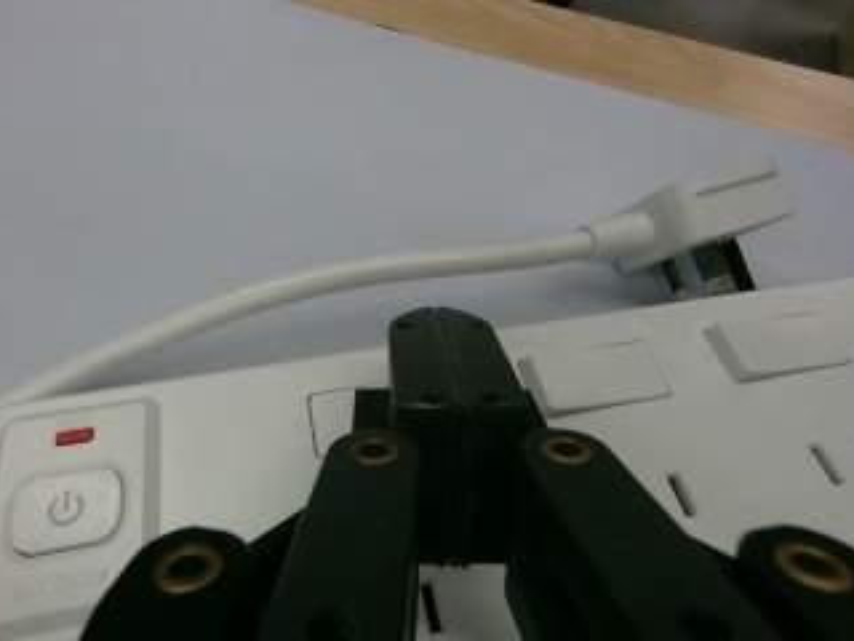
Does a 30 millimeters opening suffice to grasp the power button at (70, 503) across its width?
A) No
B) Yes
B)
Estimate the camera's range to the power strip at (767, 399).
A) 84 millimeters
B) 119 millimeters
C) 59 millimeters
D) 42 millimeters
B)
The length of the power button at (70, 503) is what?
18 millimeters.
